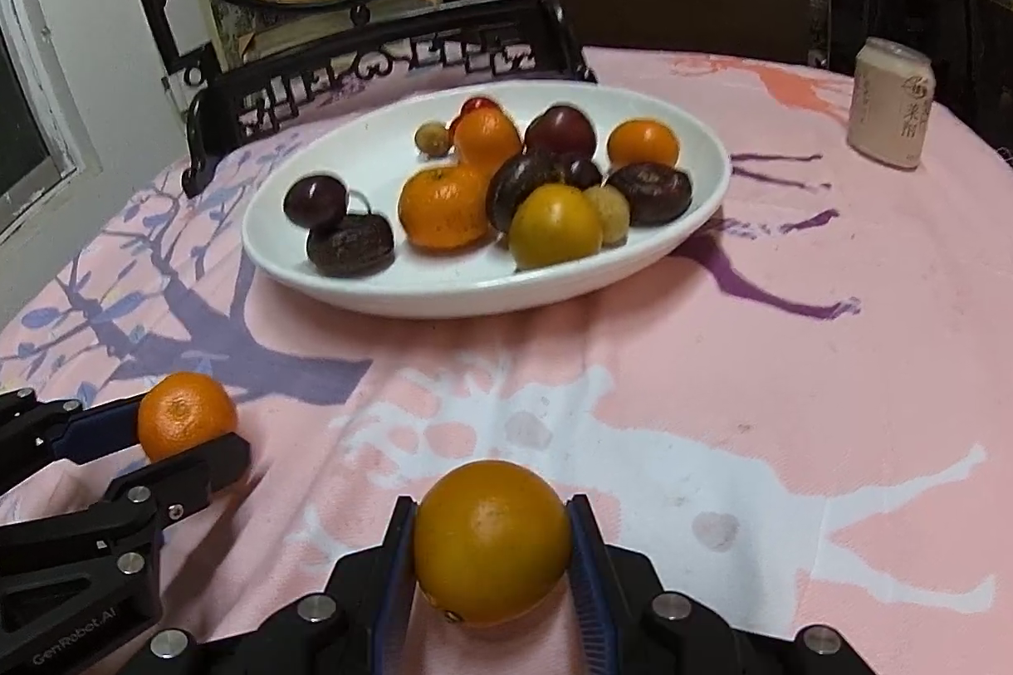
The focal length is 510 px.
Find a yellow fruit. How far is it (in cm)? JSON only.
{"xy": [555, 223], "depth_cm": 17.9}
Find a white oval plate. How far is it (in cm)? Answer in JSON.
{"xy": [371, 152], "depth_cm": 31.5}
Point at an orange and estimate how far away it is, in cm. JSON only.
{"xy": [187, 411], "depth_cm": 14.9}
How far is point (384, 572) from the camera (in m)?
0.091
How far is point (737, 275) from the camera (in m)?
0.202
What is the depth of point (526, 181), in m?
0.198
